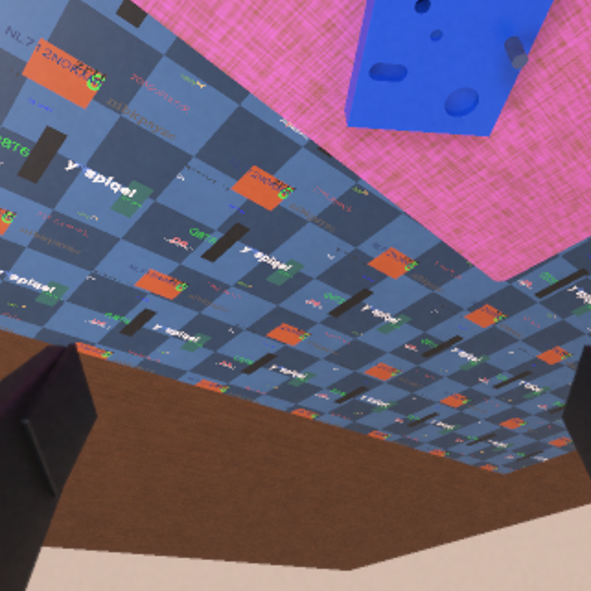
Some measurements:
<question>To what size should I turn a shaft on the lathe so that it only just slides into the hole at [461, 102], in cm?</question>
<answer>2</answer>
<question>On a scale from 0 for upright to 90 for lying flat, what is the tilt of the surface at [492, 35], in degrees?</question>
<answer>90</answer>
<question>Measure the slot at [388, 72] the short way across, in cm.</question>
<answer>1</answer>
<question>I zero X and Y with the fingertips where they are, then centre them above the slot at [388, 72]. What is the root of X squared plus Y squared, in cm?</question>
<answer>13</answer>
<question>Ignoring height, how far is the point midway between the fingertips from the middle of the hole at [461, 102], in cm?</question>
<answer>17</answer>
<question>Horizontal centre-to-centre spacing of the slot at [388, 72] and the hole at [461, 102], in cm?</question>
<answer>5</answer>
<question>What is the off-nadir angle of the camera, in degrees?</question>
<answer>54</answer>
